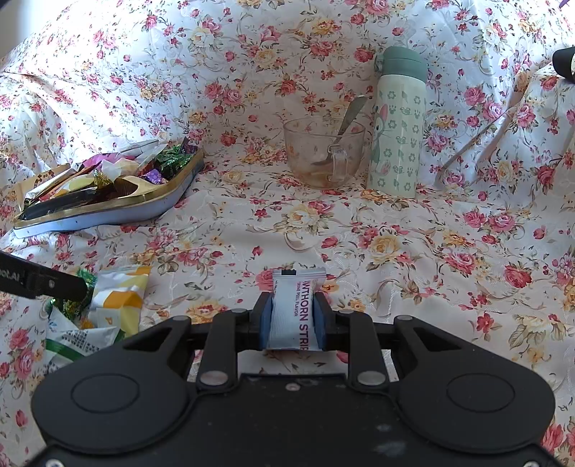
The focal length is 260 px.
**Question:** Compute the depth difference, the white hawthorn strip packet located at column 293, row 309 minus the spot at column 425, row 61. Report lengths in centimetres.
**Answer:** -13.8 cm.

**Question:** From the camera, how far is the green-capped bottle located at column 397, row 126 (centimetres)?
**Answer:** 27.9 cm.

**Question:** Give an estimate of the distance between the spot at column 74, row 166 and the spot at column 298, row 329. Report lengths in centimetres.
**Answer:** 43.7 cm.

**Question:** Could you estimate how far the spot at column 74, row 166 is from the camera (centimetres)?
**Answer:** 31.5 cm.

